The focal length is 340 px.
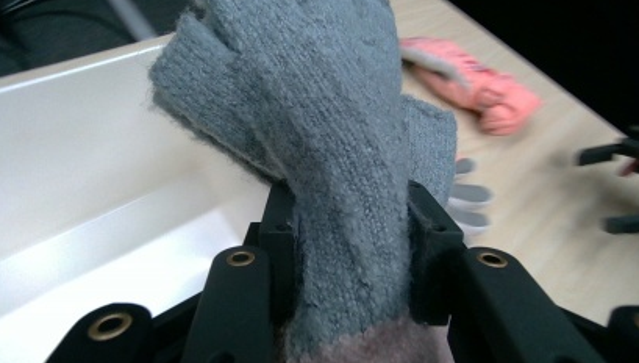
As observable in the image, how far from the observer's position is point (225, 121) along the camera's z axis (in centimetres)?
8.8

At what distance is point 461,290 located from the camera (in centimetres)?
7.0

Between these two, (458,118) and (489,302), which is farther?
(458,118)

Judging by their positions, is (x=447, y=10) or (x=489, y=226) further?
(x=447, y=10)

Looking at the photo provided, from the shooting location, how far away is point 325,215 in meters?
0.083

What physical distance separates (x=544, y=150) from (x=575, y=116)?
112 mm

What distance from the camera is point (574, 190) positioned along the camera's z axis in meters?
0.431

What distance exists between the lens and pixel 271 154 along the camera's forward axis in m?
0.088

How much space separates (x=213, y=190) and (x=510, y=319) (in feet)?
1.014

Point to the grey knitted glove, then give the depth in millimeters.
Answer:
(328, 136), 81 millimeters

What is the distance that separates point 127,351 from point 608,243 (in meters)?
0.505

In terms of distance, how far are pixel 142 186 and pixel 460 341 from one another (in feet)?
1.006

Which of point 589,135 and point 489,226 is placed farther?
point 589,135

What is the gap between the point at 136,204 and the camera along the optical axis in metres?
0.310

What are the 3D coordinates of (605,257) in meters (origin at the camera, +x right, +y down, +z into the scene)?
(0.323, 0.086, 0.383)

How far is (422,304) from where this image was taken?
8.0 centimetres

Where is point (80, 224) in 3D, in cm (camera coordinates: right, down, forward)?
(-20.8, 3.7, 29.0)

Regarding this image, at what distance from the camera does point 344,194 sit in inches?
3.18
